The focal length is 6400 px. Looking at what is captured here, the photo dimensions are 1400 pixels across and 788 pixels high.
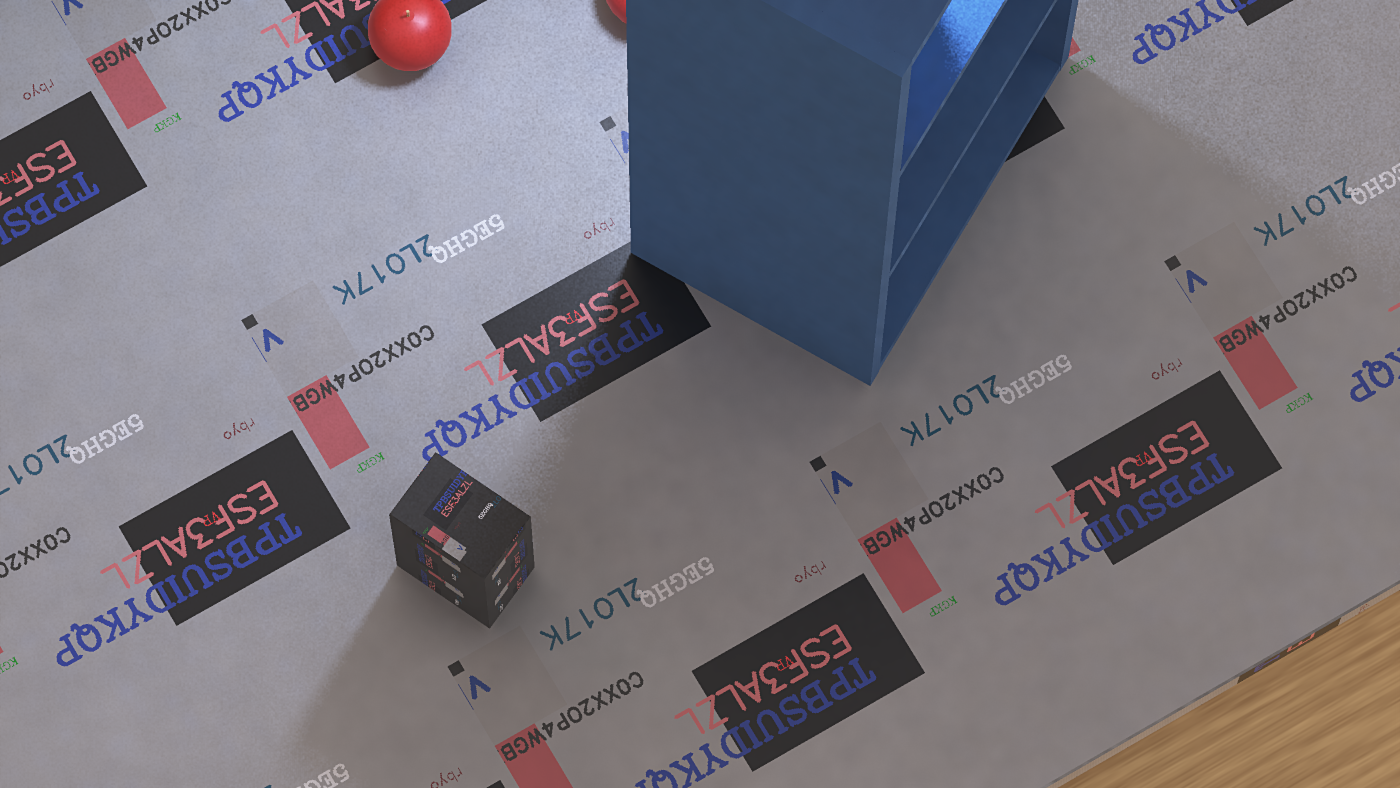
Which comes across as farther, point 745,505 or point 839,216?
point 745,505

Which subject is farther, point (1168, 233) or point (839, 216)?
point (1168, 233)

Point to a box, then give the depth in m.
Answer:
(462, 540), 4.922 m

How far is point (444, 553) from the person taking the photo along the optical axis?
4.924m

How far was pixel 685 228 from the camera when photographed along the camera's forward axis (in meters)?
5.008

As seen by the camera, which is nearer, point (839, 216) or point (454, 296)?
point (839, 216)

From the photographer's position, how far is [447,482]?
16.194 feet

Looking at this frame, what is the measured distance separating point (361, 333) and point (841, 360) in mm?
386

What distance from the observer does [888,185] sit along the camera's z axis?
4.642m

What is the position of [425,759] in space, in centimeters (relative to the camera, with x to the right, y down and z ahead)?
(-21.6, 28.7, 502.6)

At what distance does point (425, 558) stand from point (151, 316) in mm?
331

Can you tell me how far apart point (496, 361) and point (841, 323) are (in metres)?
0.298

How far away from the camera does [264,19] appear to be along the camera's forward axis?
5205 millimetres

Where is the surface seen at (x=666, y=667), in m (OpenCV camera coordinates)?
(-0.026, 0.216, 5.048)

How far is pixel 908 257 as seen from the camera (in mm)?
5133

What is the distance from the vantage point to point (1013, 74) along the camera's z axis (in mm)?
5179

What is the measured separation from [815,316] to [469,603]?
353 mm

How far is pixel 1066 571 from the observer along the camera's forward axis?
16.642 ft
